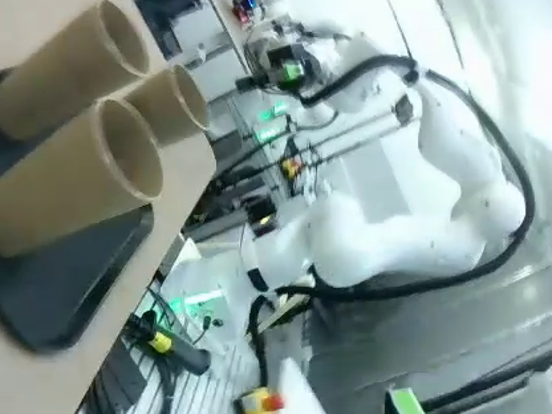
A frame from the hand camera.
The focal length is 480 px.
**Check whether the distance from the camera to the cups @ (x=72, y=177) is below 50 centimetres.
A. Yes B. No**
A

